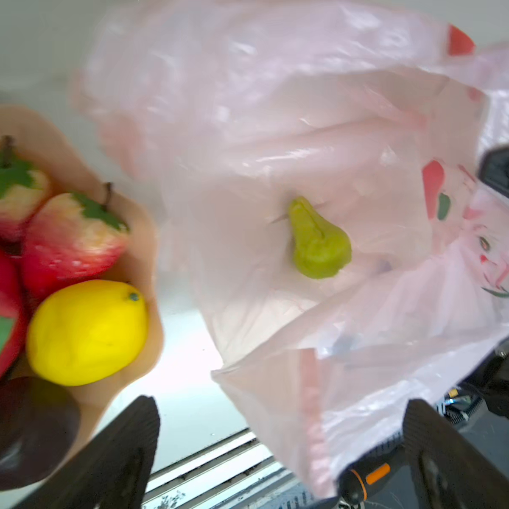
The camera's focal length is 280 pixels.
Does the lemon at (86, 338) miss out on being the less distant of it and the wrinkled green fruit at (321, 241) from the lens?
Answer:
no
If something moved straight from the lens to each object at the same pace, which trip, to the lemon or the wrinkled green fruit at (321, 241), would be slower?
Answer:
the wrinkled green fruit
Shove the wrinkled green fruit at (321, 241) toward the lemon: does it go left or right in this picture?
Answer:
left
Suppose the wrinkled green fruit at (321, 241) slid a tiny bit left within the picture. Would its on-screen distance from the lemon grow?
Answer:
no
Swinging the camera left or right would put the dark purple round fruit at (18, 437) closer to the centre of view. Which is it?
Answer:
left
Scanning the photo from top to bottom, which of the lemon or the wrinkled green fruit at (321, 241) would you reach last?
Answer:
the lemon
